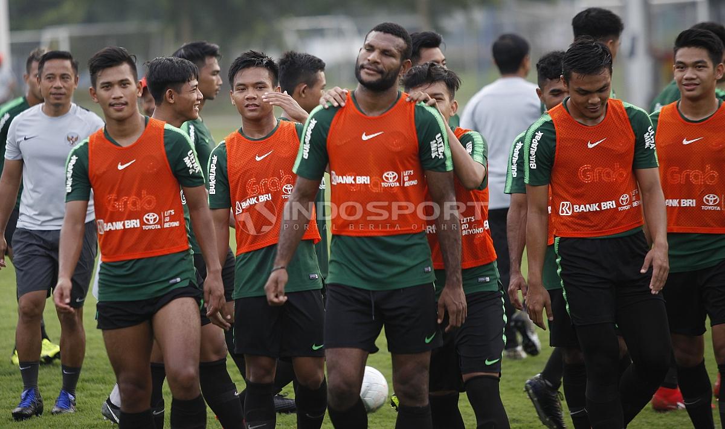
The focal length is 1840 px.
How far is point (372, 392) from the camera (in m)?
13.45
